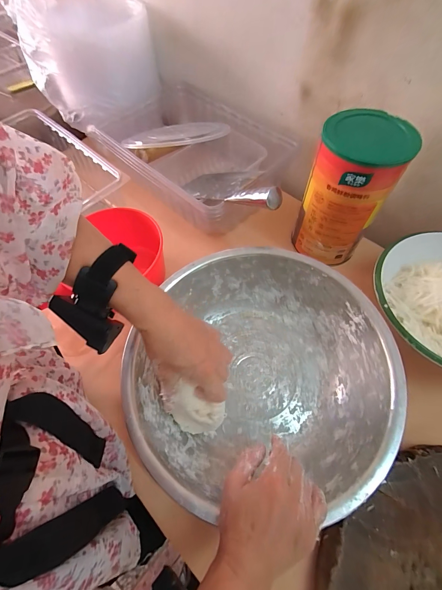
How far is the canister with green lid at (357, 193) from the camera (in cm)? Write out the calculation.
Edge pixels: (387, 112), (297, 252)
Actual size ≈ 27.7 cm
Size in pixels = √((387 - 297)² + (252 - 112)²) = 166 px
Focal length ≈ 270 px
Depth = focal length · actual size / size in pixels = 270 · 27.7 / 166 = 45.1 cm
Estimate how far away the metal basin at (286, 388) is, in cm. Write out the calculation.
Edge pixels: (120, 386), (407, 386)
Actual size ≈ 41.3 cm
Size in pixels = 407 - 120 = 287 px
Depth = focal length · actual size / size in pixels = 270 · 41.3 / 287 = 38.9 cm
